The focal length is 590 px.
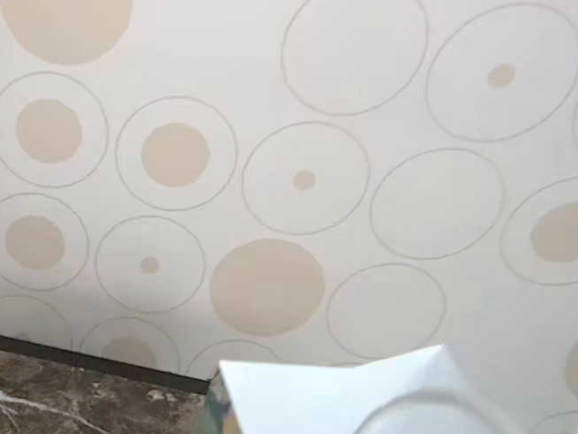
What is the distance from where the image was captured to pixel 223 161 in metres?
0.518

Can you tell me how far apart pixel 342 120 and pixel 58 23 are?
0.240 meters

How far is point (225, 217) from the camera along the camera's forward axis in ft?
1.795

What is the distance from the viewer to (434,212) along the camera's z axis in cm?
57.9

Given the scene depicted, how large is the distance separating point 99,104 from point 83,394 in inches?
9.84

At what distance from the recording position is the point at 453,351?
0.664 m

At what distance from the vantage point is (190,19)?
0.447 meters

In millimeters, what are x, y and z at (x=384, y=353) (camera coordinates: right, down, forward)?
(80, 120, 653)

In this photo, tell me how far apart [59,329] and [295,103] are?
311mm

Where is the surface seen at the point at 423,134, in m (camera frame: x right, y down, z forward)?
(0.098, -0.064, 0.537)

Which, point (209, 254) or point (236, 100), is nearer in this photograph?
point (236, 100)

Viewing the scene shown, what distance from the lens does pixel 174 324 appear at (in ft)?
1.961

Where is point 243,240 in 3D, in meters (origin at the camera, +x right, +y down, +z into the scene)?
(-0.044, 0.020, 0.563)

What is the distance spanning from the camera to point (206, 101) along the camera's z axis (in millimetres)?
486

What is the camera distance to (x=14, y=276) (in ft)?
1.764

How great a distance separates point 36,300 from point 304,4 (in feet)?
1.166

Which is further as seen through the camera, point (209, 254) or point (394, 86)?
point (209, 254)

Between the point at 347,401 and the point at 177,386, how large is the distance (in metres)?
0.364

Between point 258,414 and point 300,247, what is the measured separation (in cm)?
35.1

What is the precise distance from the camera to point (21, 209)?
50.3cm

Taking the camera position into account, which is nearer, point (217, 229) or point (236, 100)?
point (236, 100)
